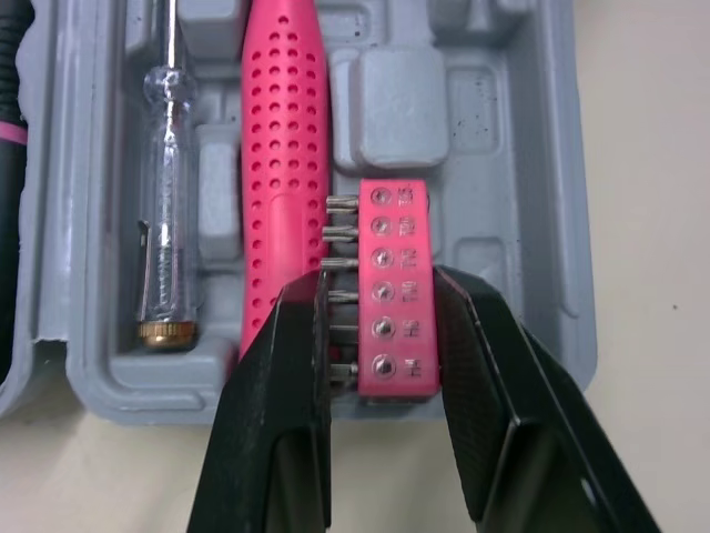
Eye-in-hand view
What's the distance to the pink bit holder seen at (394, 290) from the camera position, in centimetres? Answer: 9.2 cm.
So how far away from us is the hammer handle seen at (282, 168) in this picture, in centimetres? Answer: Roughly 9.9 cm.
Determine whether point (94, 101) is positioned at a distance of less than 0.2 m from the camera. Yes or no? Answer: Yes
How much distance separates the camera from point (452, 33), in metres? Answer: Point (452, 33) sits about 0.114 m away.
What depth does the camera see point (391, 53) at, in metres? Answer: Its depth is about 0.102 m.
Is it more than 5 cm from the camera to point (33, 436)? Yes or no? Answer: Yes
